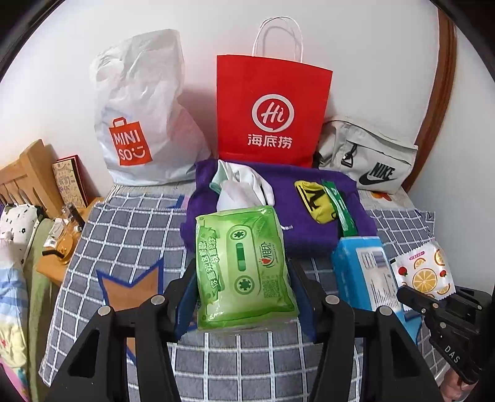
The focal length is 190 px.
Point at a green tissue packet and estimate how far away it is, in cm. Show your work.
Position in the image: (241, 268)
Endpoints: (196, 275), (285, 262)
Size in pixels = sqrt((285 - 196)^2 + (275 - 262)^2) = 90 px
Real size: about 4.9 cm
Depth = focal length * real size / size in pixels = 190 * 4.9 / 90 = 10.3 cm
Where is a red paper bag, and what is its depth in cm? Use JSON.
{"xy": [270, 102], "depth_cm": 32.4}
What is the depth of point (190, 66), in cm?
34.4
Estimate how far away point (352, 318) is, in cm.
6.2
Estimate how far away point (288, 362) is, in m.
0.192
